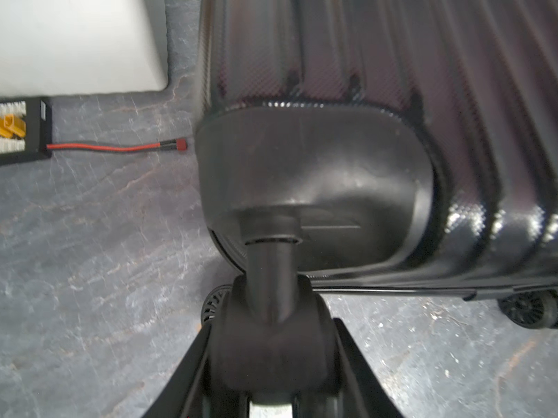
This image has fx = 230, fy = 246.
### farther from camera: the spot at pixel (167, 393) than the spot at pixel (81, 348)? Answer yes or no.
No.

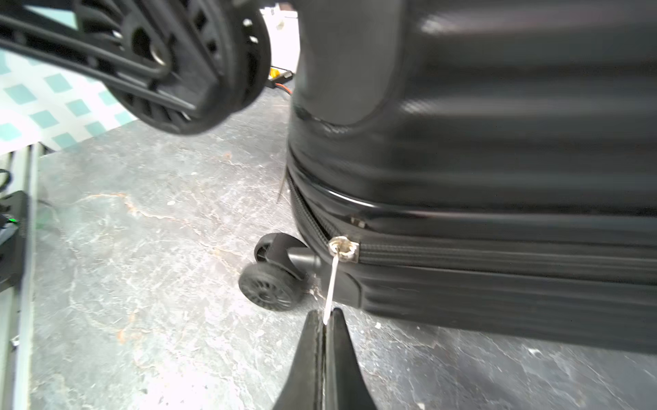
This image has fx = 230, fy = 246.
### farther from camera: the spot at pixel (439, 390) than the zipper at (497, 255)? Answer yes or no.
Yes.

